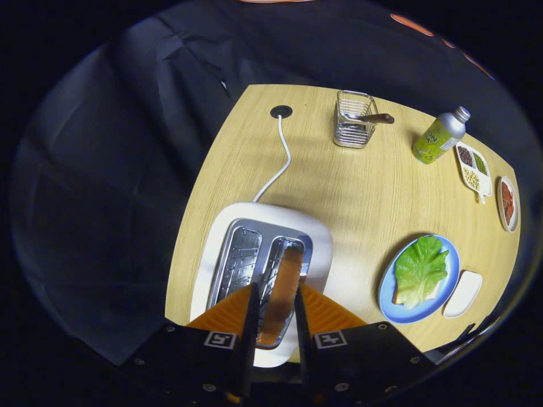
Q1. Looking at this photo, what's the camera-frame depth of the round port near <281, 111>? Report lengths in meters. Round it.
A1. 0.41

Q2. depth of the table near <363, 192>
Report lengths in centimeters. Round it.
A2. 32

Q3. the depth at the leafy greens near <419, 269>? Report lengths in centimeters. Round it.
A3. 22

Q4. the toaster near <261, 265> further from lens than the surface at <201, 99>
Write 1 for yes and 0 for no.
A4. 0

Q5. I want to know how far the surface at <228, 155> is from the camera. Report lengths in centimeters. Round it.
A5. 40

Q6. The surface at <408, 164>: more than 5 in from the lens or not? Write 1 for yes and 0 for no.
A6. 1

